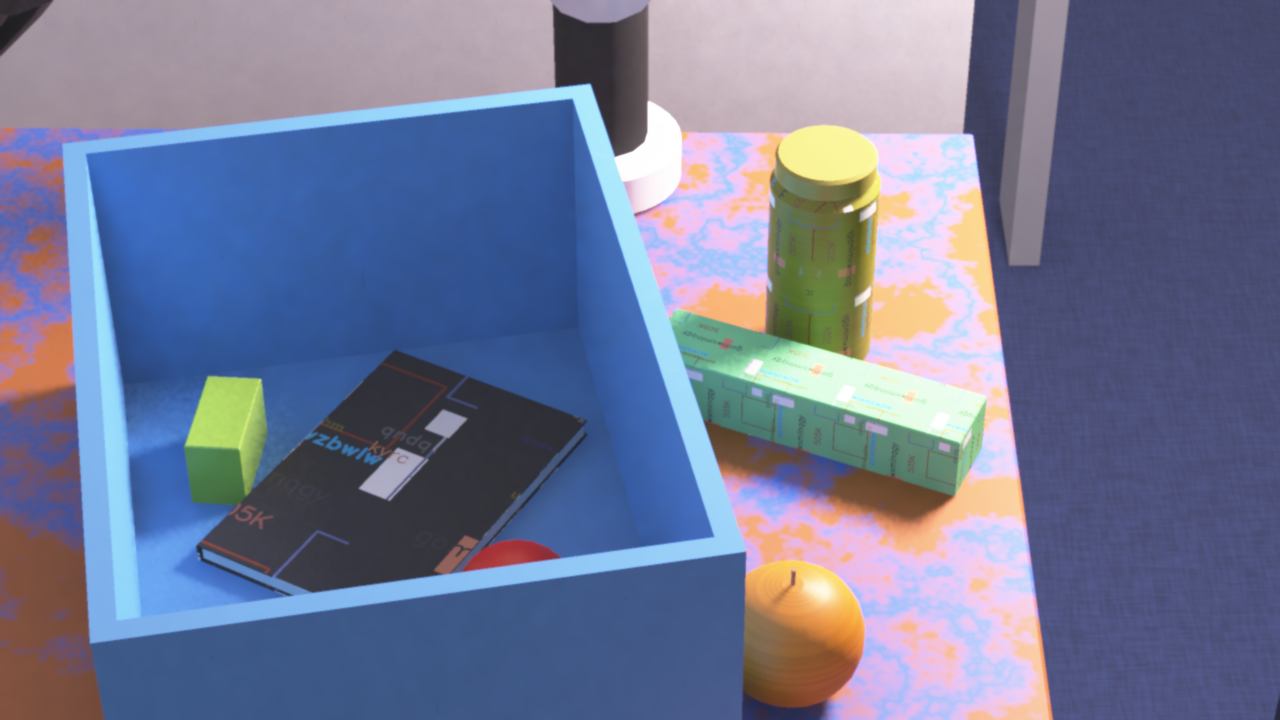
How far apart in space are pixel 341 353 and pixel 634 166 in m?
0.235

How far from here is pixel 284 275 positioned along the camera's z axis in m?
1.572

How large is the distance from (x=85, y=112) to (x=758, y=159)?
52.5 cm

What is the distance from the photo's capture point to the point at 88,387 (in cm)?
133.5

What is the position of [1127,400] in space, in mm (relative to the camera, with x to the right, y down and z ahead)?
(545, 45, 2998)

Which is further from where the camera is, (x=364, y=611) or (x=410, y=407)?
(x=410, y=407)

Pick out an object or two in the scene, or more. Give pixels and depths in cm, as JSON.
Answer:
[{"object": "book", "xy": [394, 483], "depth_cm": 151.2}]

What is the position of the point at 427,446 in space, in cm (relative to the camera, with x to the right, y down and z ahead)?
(-12.2, 5.0, 153.6)

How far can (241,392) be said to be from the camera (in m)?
1.525

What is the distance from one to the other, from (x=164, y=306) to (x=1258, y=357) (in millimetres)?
1783

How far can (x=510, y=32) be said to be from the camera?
192.3cm

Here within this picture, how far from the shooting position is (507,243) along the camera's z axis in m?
1.589

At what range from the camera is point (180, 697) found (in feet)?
4.027

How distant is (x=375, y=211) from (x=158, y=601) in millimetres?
262

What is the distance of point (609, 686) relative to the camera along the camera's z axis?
127.9 centimetres

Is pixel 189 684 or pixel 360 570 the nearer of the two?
pixel 189 684

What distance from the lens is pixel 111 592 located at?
1.221 metres

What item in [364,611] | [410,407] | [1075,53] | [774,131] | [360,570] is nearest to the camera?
[364,611]
